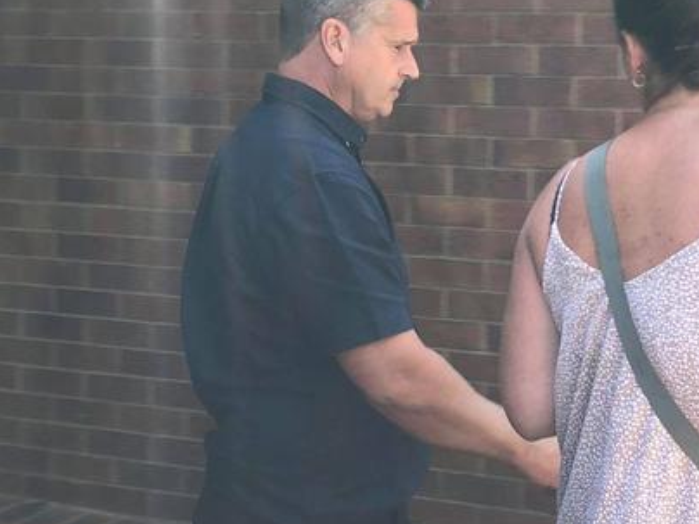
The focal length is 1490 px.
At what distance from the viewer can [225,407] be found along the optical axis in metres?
3.21

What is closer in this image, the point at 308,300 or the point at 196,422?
the point at 308,300

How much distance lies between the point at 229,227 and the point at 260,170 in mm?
145

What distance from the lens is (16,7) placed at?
19.6 feet

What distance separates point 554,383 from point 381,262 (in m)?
0.61

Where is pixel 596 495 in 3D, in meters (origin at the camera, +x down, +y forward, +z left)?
(0.37, 2.33, -0.39)

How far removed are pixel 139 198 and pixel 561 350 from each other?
355 cm

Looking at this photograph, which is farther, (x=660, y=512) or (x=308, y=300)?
(x=308, y=300)

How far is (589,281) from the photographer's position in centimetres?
235

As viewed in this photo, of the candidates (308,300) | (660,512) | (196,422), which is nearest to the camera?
(660,512)

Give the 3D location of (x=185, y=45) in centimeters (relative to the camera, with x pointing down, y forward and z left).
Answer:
(-81, 561, 61)

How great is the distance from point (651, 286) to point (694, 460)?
27 centimetres

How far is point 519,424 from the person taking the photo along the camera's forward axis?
2.60 meters

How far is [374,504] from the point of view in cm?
319

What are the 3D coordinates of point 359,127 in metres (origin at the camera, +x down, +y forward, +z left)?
(-0.30, 3.29, -0.02)

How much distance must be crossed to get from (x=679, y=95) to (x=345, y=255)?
0.90m

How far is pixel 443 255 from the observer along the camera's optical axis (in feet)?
17.1

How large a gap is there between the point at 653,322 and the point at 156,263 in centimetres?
375

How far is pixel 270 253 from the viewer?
3056mm

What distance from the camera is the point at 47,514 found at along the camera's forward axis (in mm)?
6006

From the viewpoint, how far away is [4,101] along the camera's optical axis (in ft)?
19.7

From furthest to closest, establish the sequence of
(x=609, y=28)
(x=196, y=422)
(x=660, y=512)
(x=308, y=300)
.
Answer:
(x=196, y=422), (x=609, y=28), (x=308, y=300), (x=660, y=512)

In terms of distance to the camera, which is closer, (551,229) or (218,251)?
(551,229)
